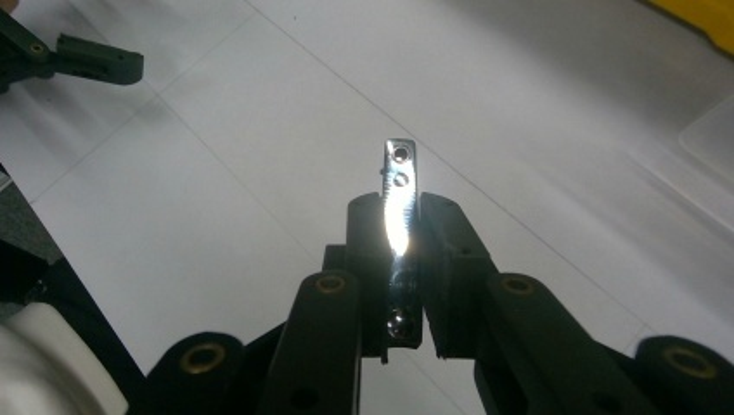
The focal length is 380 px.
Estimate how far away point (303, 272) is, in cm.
20.9
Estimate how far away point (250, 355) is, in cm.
6.1
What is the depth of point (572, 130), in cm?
21.4
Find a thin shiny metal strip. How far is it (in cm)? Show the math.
Pixel: (399, 173)
Endpoints: (398, 139), (403, 344)
Size in pixels = √((403 − 398)² + (344 − 139)²) = 205 px
Physical size ≈ 5.0 cm
Distance = focal length × physical size ÷ size in pixels = 380 × 5.0 ÷ 205 = 9.3 cm
